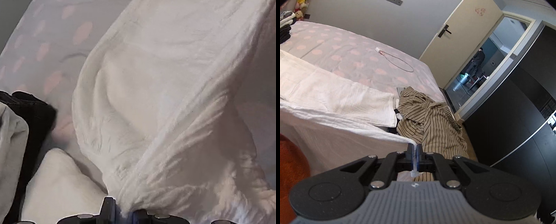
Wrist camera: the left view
Q: Which is closer to the camera if you compare pixel 76,146 and pixel 30,48?
A: Pixel 76,146.
Q: Quick one: pixel 16,11 nearer the lens than pixel 22,30? Write 1 for yes and 0 for no.
A: 0
Q: For pixel 70,43 and pixel 1,221, how much farther from the camera is the first?
A: 7.0 inches.
Q: Estimate depth: pixel 41,109.
A: 22.6 inches.
Q: How far is pixel 70,43 from pixel 22,30?
A: 20.2 inches.
Q: Checking: how far is pixel 1,221 from pixel 76,146?
A: 9.4 inches.
Q: How far does pixel 30,48 sit from pixel 41,109?
A: 15.4 inches.
